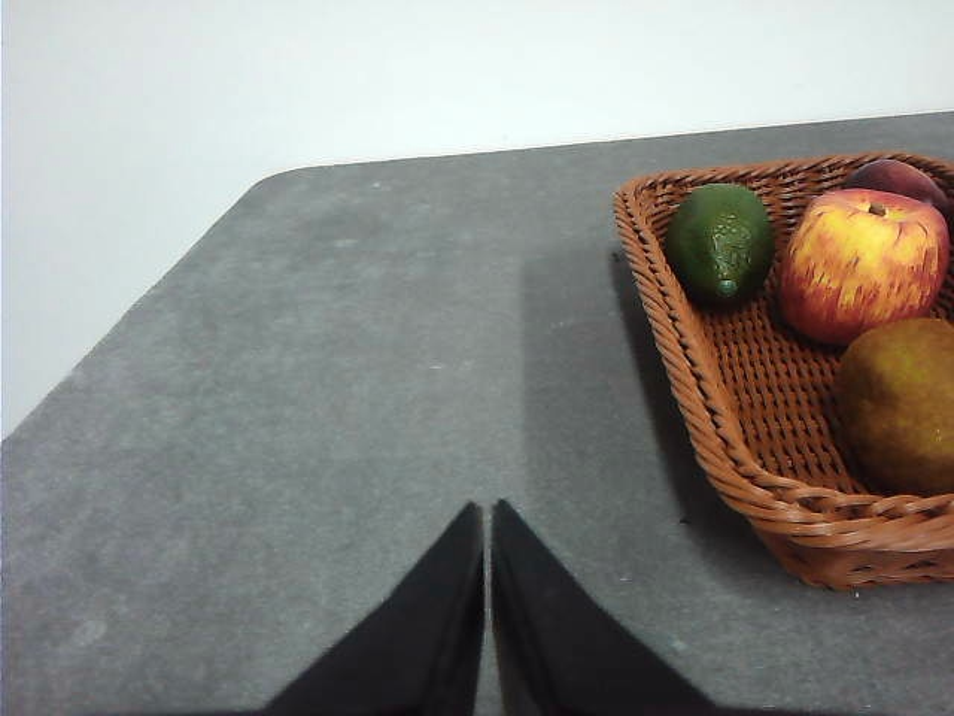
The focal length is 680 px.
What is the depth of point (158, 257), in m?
0.772
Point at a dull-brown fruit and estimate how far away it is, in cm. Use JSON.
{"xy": [899, 404], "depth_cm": 24.1}
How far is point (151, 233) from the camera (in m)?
0.757
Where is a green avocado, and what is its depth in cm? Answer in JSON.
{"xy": [720, 245], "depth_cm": 34.7}
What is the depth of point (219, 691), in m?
0.224
